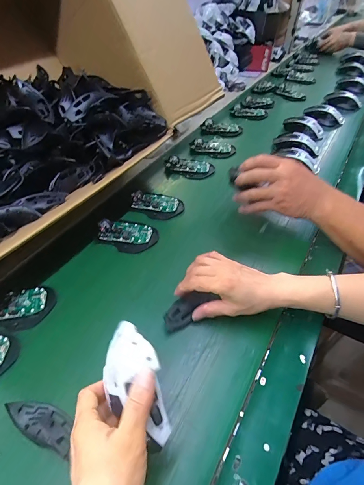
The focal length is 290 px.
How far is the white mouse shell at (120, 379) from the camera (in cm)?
26.9
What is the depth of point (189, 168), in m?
0.675
